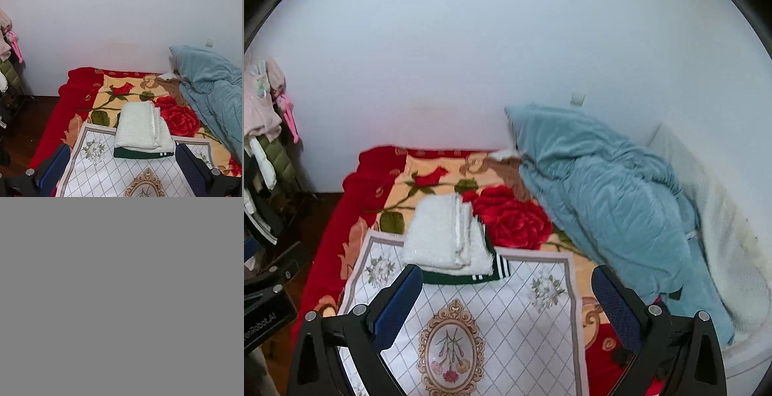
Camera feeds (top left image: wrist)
What's the camera's distance to the crumpled light blue quilt at <227, 106>, in millimetres? Digits only. 643
Where along the depth axis is the dark wooden floor at <23, 127>, counting from the camera, in millimetres? Digits only. 1313
Estimate, in the real 3D scene, the distance from the crumpled light blue quilt at <227, 106> to the dark wooden floor at <23, 127>. Use millimetres. Digits only. 2092
Assess if the white patterned mat at <121, 185> is at a larger distance from the camera than the folded white fuzzy garment at <142, 127>. no
Tell me the distance between the camera and the surface at <32, 144>. Use millimetres. Digits only. 1169
I wonder if the surface at <192, 36> is further away from the camera than the surface at <16, 122>. no
700 mm — is the surface at <56, 96> closer than that to the camera? no
what is distance of the surface at <166, 74> to the camera
Use millimetres. Digits only. 1214
